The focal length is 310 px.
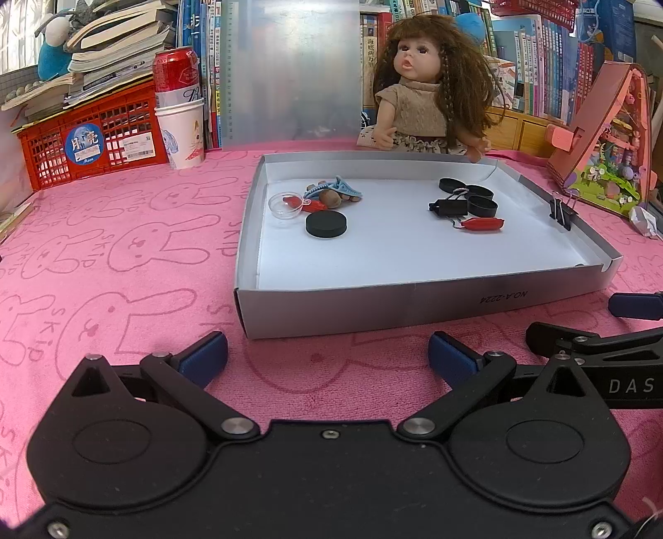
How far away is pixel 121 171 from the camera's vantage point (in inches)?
17.05

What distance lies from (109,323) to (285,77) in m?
0.43

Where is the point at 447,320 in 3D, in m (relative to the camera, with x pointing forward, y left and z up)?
(0.171, -0.069, -0.035)

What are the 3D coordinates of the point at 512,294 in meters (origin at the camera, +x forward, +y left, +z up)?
(0.165, -0.111, -0.020)

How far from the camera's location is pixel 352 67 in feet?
1.38

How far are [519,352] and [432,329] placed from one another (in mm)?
57

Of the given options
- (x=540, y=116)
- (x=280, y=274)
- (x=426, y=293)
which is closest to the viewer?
(x=426, y=293)

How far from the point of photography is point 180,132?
375 millimetres

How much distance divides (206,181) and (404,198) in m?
0.24

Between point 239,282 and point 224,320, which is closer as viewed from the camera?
point 239,282

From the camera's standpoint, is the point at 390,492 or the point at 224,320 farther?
the point at 224,320

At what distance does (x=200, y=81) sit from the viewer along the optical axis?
0.40 metres

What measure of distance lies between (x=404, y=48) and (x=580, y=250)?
1.104ft

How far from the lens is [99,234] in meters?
0.25

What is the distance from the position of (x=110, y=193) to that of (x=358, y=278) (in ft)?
1.24

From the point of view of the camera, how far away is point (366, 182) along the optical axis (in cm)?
33.6

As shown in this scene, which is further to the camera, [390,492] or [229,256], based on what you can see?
[229,256]

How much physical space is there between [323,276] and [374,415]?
101 millimetres

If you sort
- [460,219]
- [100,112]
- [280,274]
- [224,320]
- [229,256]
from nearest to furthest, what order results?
[224,320] < [280,274] < [229,256] < [460,219] < [100,112]

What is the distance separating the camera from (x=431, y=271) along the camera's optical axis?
0.21 m

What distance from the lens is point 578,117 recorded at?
0.35 metres

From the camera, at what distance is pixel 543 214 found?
10.90 inches

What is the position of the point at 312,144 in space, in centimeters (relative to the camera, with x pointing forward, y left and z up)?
(46.0, 2.9, 18.3)
